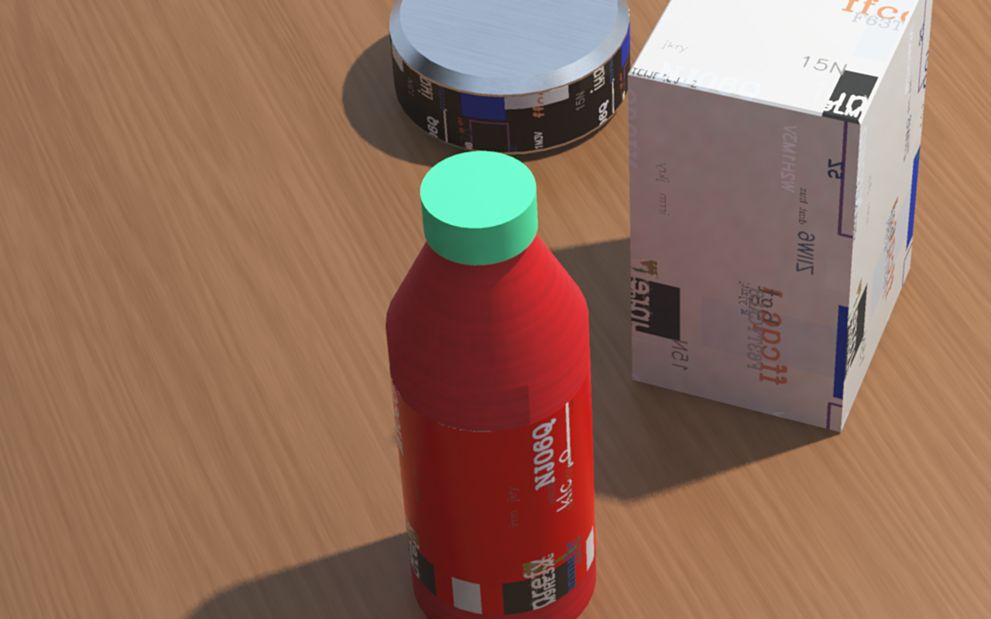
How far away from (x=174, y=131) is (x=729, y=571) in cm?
28.2

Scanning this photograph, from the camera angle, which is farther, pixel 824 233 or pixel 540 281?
pixel 824 233

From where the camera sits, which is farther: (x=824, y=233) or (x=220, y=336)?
(x=220, y=336)

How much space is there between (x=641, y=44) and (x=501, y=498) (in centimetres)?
29.1

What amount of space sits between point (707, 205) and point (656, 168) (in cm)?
1.9

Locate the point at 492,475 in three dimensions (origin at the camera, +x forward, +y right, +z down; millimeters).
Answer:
(723, -1, 45)

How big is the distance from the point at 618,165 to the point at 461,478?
22.9 centimetres

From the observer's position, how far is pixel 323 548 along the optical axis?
805 millimetres

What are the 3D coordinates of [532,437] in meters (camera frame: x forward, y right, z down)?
(0.716, 0.010, 0.035)

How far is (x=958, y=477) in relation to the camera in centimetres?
81.4

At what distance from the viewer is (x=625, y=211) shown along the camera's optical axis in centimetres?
90.9

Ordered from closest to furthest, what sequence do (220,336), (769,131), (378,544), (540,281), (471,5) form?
(540,281) < (769,131) < (378,544) < (220,336) < (471,5)

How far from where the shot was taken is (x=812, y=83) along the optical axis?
0.755 metres

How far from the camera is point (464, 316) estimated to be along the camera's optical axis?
69.4 centimetres

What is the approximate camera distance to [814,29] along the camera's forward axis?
0.772 metres

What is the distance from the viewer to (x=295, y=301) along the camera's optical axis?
88.4 centimetres

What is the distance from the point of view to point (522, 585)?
0.756 meters
